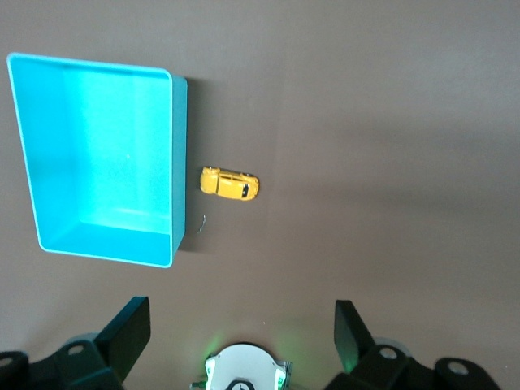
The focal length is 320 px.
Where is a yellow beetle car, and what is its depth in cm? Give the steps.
Position in the image: (230, 184)
Edge pixels: (201, 178), (258, 189)
Size in the image = sqrt((258 - 201)^2 + (189 - 178)^2) = 58 px
Physical size ≈ 10.5 cm
Distance from the camera = focal length * physical size / size in the image = 320 * 10.5 / 58 = 57.9 cm
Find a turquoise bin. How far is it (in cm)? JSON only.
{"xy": [101, 126], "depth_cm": 56.7}
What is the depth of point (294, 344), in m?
0.711
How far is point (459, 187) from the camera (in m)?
0.559
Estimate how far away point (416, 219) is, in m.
0.586
